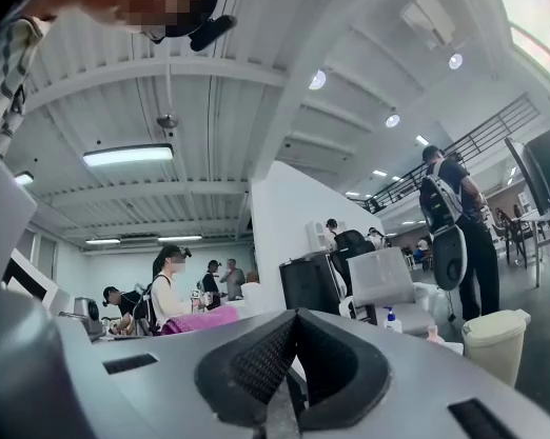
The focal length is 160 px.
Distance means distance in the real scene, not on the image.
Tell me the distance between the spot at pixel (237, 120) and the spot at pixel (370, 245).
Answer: Around 193cm, point to point.
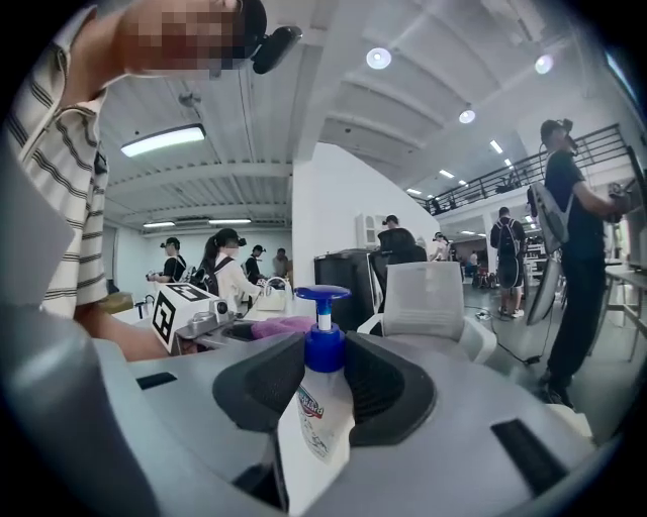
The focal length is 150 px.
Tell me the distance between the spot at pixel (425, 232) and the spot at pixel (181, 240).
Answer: Around 677cm, point to point.
